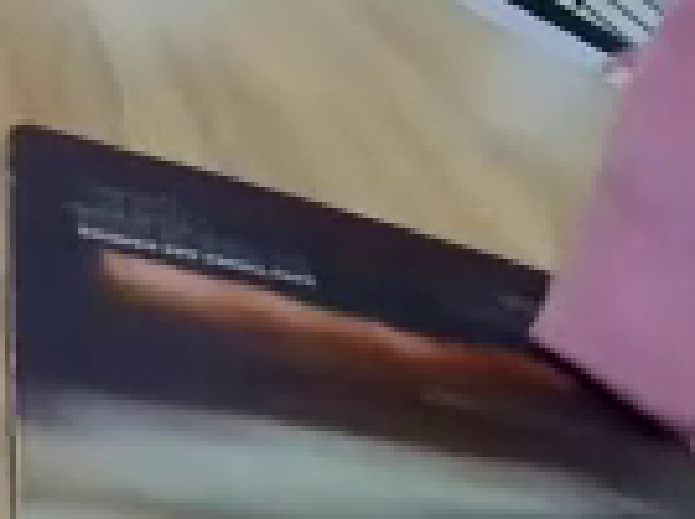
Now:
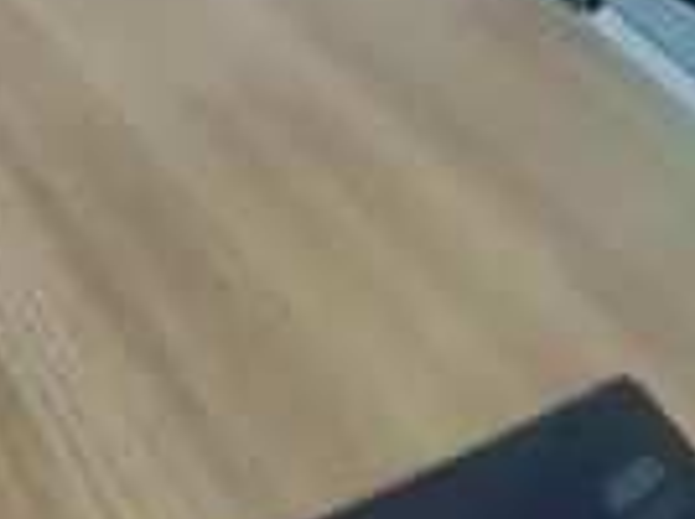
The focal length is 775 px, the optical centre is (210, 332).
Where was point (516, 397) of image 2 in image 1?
[449, 227]
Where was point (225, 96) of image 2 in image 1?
[316, 57]
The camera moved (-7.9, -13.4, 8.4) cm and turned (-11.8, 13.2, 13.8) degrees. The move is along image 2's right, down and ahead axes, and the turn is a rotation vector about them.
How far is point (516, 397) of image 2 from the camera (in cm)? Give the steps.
Same point in image 1: (449, 227)
Lens distortion: too large to triangulate
Depth ≈ 20.9 cm
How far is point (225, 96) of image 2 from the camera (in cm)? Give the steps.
Same point in image 1: (316, 57)
Lens distortion: too large to triangulate
Depth ≈ 25.9 cm
